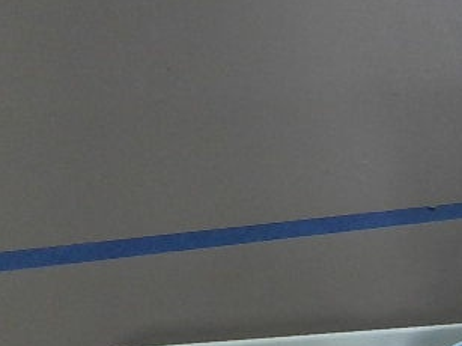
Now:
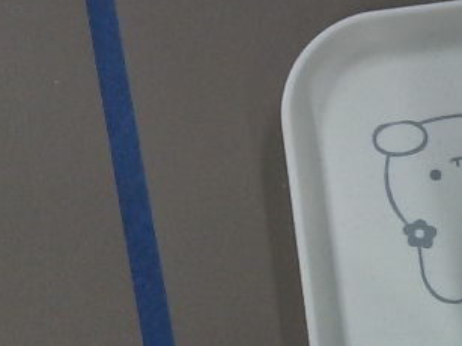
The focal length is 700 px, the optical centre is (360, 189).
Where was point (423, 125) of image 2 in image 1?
out of view
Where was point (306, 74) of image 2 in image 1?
out of view
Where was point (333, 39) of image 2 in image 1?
out of view
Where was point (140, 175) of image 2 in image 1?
out of view
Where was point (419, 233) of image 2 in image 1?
out of view
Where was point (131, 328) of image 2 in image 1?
out of view
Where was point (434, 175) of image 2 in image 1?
out of view
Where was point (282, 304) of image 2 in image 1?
out of view
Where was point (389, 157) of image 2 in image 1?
out of view
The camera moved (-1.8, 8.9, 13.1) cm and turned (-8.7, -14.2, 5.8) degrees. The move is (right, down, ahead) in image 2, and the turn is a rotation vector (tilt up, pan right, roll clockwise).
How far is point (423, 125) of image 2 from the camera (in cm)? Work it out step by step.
Match in image 1: out of view, so can't triangulate
Depth by eye ≈ 23.9 cm
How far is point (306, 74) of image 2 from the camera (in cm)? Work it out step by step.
Match in image 1: out of view, so can't triangulate
Depth by eye ≈ 23.4 cm
